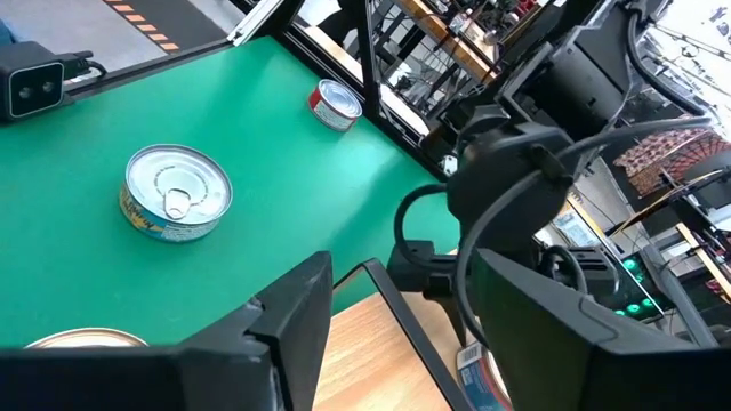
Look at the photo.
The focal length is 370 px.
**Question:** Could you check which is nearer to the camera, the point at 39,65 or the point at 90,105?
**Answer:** The point at 39,65 sits closer.

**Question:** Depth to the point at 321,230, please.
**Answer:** I'd say 43.9 centimeters.

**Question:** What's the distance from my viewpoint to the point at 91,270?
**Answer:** Somewhere near 26.7 centimeters.

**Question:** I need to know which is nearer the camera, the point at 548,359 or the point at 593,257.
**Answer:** The point at 548,359.

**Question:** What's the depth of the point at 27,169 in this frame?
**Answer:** The camera is 28.2 centimeters from the point at 27,169.

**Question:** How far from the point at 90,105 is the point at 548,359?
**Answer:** About 42.1 centimeters apart.

